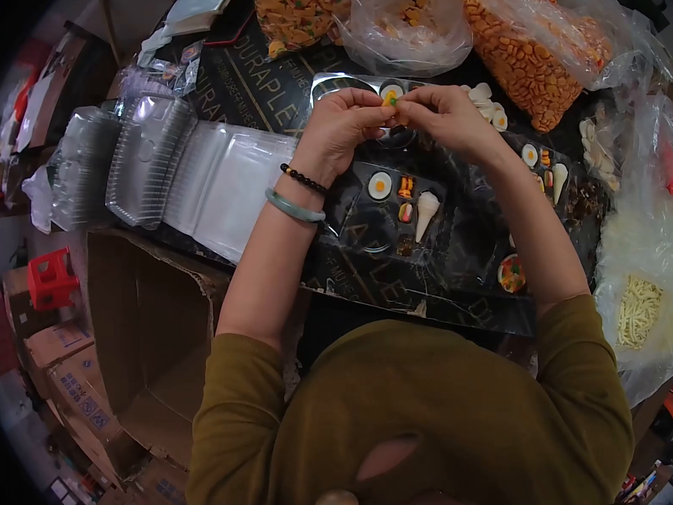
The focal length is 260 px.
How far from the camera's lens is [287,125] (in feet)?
1.126

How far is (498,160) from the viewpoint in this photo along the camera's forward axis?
0.671ft

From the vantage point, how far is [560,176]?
289 mm

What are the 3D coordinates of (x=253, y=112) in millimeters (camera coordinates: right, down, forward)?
(-131, -210, 343)

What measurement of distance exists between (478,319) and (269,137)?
415mm

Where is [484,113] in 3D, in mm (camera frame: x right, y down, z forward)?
(208, -205, 294)

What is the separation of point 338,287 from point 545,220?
27.5 cm

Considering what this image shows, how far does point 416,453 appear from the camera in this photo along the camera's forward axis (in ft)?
0.470

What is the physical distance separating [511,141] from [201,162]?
484mm

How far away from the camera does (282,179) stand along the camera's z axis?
0.257 m

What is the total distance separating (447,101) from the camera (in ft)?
0.691

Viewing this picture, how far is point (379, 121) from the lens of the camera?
0.844 feet

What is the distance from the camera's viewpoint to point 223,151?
34.7cm

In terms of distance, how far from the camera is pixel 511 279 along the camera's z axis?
0.316 metres

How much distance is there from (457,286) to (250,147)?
1.204 ft

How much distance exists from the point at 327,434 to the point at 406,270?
241 millimetres

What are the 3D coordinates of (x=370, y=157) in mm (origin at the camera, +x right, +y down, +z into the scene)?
(46, -133, 347)
